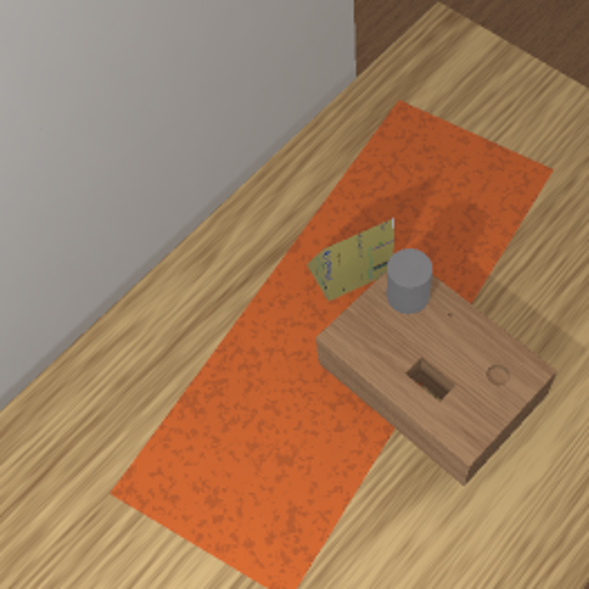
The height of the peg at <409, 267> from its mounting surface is 0.06 m.
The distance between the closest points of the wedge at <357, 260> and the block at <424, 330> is 0.02 m.
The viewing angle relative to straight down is 30 deg.
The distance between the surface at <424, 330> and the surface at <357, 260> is 0.12 m.
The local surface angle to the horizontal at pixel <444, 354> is 1 deg.
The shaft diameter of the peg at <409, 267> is 0.05 m.
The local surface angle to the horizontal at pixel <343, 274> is 90 deg.
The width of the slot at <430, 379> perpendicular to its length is 0.03 m.
